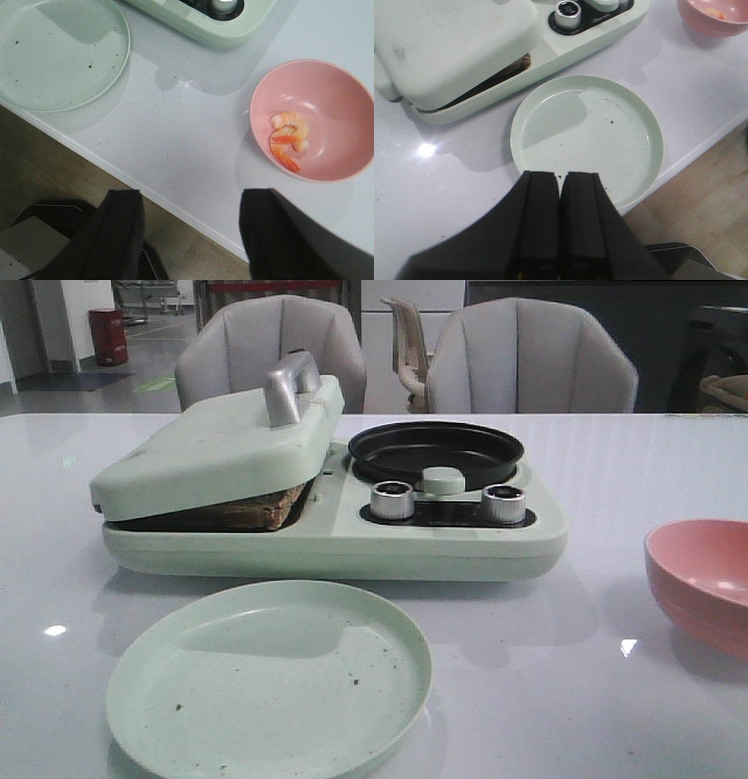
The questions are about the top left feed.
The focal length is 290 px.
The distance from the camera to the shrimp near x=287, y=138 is 0.328 meters.
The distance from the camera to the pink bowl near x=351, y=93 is 0.318 meters.
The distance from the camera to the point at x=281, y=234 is 0.085 meters.
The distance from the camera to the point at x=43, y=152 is 1.121 meters.
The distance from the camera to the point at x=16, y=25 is 0.380 meters.
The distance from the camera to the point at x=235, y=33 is 0.323 meters.
